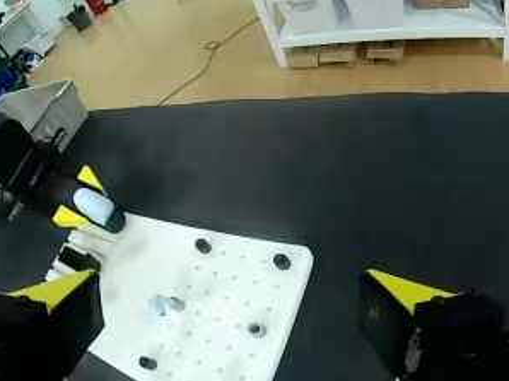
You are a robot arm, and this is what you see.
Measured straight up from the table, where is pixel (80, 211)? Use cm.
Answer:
~5.4 cm
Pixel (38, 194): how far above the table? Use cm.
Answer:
~6.8 cm
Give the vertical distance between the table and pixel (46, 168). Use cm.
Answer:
~8.0 cm
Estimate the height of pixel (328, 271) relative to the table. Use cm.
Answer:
~0.0 cm
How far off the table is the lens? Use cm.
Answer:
~27.1 cm
